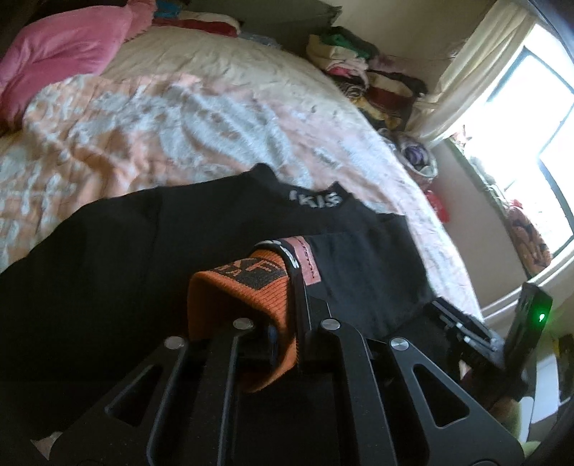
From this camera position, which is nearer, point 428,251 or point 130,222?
point 130,222

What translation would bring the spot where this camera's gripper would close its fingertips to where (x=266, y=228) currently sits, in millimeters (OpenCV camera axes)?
(-18, -34, 79)

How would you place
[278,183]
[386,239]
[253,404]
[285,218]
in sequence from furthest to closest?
[386,239] > [278,183] > [285,218] > [253,404]

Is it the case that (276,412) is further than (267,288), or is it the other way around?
(276,412)

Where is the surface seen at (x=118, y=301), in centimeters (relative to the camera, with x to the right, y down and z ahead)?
(-11.1, 4.8, 10.9)

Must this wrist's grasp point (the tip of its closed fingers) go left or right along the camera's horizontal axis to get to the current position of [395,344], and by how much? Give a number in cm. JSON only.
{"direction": "right", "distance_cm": 3.9}

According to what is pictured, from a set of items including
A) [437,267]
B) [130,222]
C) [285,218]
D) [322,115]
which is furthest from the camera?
[322,115]

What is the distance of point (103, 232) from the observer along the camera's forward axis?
0.120 m

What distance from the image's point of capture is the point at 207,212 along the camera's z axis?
0.187m

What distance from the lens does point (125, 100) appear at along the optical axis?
0.241 meters

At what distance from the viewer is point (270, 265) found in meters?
0.117

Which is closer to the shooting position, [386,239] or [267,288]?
[267,288]

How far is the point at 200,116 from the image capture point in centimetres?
29.1

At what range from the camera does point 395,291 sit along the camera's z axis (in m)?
0.256

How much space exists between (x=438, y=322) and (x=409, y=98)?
1.977m

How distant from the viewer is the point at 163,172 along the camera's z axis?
20.3 centimetres

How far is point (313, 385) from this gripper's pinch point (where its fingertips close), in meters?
0.092

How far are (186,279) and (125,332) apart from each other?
62 millimetres

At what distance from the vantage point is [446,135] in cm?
130.8

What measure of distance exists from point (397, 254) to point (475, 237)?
1563 mm

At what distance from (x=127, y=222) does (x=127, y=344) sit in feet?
0.294

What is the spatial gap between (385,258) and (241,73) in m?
0.625

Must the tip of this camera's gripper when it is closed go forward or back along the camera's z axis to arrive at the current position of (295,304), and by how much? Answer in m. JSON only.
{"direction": "back", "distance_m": 0.038}

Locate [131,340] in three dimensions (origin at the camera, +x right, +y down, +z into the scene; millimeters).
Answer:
(-97, 70, 100)

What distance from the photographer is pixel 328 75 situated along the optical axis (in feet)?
4.127

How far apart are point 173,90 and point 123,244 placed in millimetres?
322

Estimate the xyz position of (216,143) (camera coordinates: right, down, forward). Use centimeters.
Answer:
(-9.4, -11.5, 27.1)
